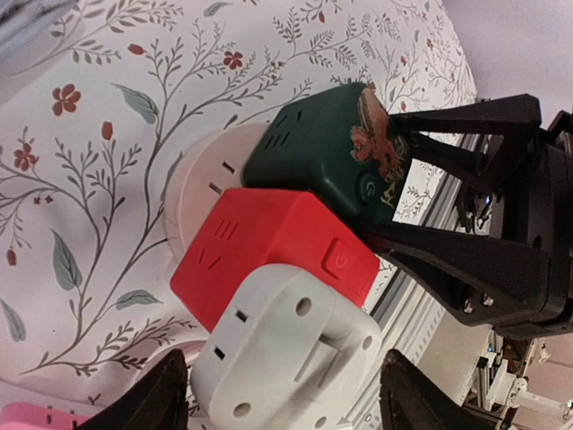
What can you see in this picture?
Black gripper fingers are beside a row of dark green, red and white plastic blocks with slots in them, set against a white surface patterned with leafy branches and red flowers.
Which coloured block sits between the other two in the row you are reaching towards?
The red one
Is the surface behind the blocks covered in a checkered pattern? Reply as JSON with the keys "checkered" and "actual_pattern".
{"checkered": false, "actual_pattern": "leafy branches and red flowers on white"}
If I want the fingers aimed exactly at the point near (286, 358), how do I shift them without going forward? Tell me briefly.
Move the gripper 1 mm right and 14 mm up.
